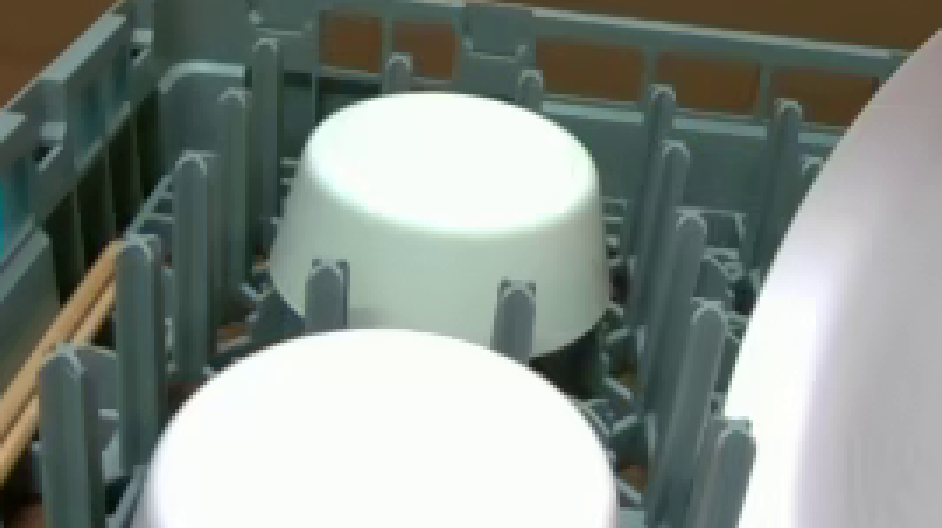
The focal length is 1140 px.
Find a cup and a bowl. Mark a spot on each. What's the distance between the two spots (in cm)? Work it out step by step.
Cup: pixel (376, 526), depth ≈ 22.3 cm
Bowl: pixel (446, 183), depth ≈ 35.8 cm
Offset in the image plane ≈ 6.6 cm
Depth offset = 35.8 − 22.3 = 13.5 cm
Distance = √(offset in the image plane² + depth offset²) = √(6.6² + 13.5²) = 15.0 cm
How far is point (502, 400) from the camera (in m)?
0.260
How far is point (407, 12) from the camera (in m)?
0.487
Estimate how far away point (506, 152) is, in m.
0.382
